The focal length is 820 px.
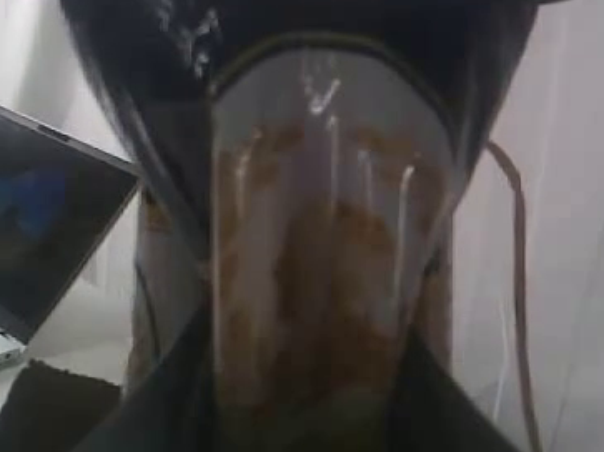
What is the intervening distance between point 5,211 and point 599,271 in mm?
598

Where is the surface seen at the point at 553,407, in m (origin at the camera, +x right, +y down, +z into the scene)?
(0.197, 0.142, 0.660)

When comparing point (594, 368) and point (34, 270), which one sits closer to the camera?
point (594, 368)

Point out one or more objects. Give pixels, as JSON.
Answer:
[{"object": "dark pack", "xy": [313, 225]}]

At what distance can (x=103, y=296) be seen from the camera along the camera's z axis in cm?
93.7

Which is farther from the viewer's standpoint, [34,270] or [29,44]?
[29,44]

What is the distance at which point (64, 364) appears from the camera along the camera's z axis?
0.79 m

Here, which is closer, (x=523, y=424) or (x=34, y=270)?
(x=523, y=424)

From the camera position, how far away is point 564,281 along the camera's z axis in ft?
2.08

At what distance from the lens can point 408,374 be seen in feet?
0.32

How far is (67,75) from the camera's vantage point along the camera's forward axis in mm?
1028

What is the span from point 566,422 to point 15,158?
2.036 ft

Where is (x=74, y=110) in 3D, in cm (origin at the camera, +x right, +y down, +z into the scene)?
(-28.9, -14.7, 103.3)

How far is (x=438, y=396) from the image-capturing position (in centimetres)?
9.3

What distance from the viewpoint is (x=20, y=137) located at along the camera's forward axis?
916 mm

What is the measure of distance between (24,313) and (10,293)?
0.03 meters

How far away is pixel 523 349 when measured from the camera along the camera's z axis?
670mm
